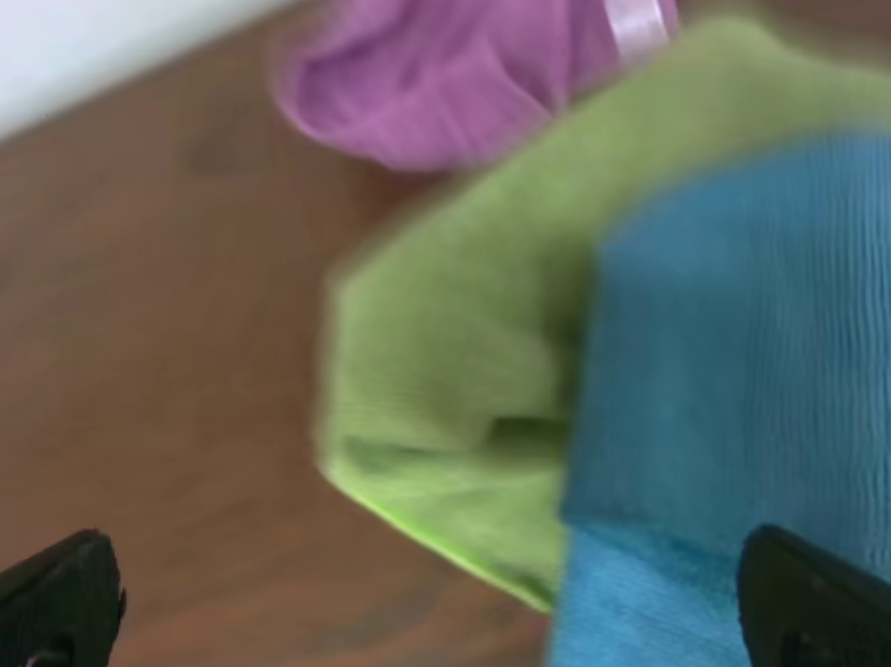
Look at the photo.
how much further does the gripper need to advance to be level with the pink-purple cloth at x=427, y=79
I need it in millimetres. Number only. 200
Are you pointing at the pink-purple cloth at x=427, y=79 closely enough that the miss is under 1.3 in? No.
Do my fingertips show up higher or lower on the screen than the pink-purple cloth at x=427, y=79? Lower.
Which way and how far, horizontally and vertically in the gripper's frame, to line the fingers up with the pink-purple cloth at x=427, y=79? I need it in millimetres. 2 to the right, 61 up
